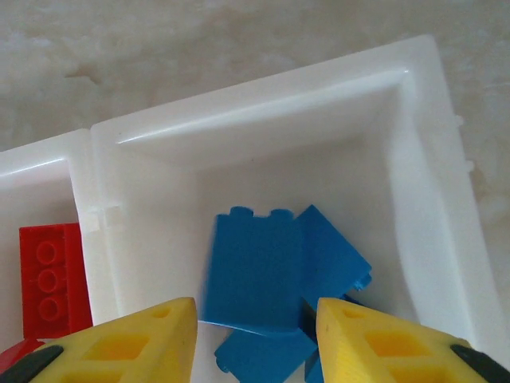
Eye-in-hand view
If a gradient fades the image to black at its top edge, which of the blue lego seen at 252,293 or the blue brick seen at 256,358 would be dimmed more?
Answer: the blue lego
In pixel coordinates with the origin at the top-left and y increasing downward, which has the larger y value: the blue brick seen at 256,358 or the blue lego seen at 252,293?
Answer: the blue brick
